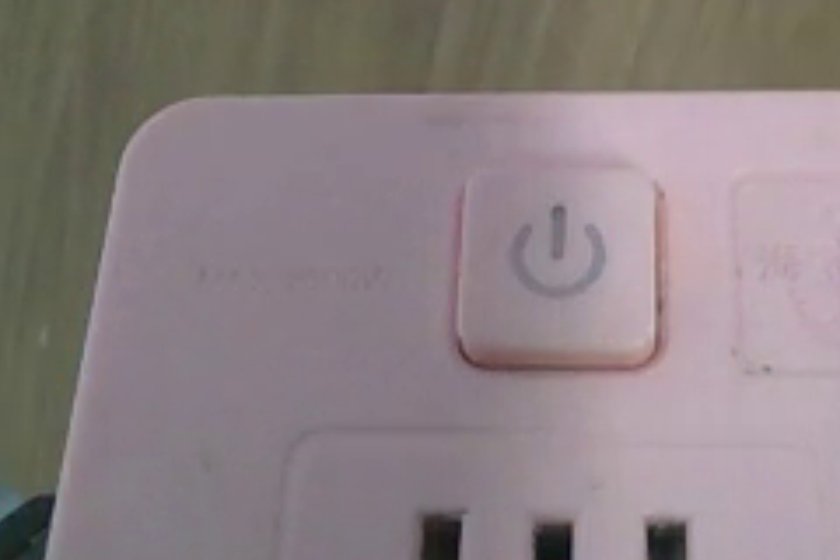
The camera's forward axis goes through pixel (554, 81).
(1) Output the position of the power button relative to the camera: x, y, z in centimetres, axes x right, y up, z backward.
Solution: (0.0, -1.0, -8.3)
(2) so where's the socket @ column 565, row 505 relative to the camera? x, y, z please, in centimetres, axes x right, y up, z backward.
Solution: (0.1, -2.4, -7.6)
